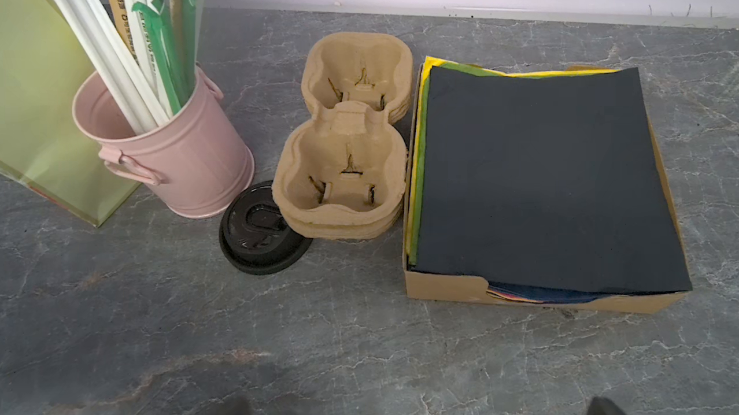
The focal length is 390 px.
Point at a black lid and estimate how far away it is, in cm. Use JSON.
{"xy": [263, 228], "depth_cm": 35.0}
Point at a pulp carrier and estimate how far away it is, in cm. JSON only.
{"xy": [347, 167], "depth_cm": 36.8}
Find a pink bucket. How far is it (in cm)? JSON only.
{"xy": [180, 152], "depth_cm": 31.1}
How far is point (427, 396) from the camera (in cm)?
29.9
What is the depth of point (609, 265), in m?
0.295
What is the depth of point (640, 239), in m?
0.300
